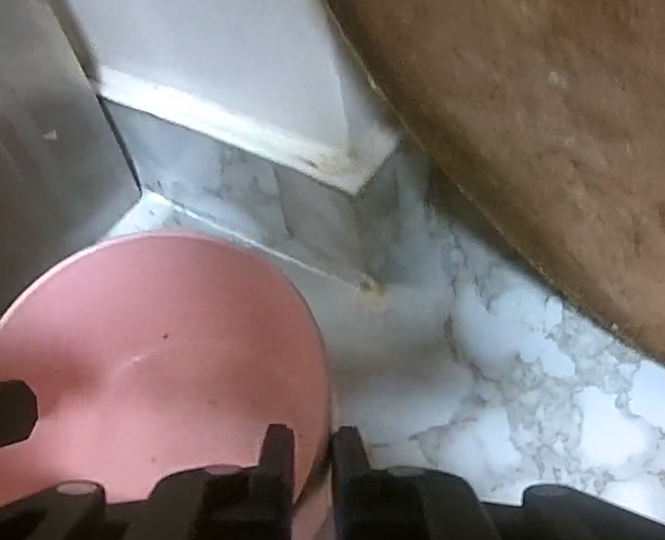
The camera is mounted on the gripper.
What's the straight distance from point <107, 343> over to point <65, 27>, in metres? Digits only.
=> 0.142
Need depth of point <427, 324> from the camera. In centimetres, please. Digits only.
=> 24.9
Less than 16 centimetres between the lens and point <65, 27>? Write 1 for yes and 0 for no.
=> 0
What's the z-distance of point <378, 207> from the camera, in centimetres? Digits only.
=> 23.7
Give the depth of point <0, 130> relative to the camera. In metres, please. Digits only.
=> 0.231
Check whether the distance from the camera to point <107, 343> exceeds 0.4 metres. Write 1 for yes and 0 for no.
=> 0
